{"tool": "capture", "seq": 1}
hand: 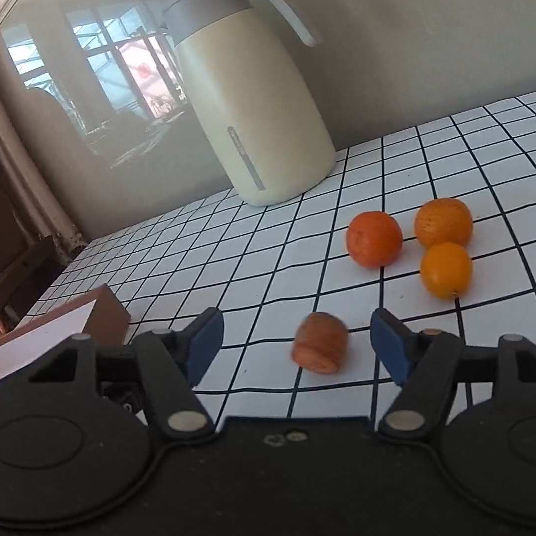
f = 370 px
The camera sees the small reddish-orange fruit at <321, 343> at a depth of 18.5 cm.
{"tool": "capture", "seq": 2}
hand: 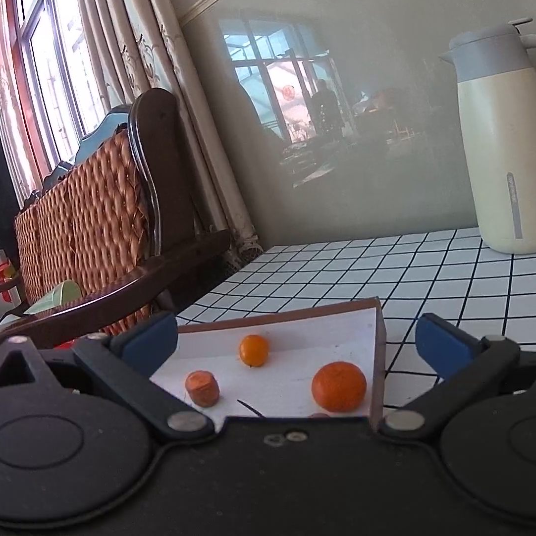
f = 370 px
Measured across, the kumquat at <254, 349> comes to 3.1 cm.
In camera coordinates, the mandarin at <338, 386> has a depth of 25.2 cm.
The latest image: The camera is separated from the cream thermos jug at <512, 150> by 35.2 cm.
